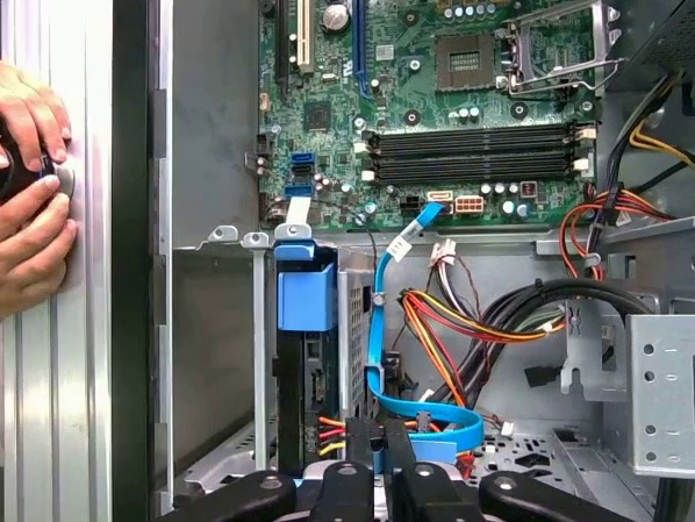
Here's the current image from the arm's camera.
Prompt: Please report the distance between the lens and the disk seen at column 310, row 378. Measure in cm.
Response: 20.9

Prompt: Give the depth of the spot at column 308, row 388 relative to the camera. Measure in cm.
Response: 21.0

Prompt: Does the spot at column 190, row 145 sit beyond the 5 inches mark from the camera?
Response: Yes

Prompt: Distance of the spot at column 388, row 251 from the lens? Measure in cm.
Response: 28.9

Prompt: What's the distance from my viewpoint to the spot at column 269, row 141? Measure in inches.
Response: 13.9

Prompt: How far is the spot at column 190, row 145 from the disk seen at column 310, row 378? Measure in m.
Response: 0.159

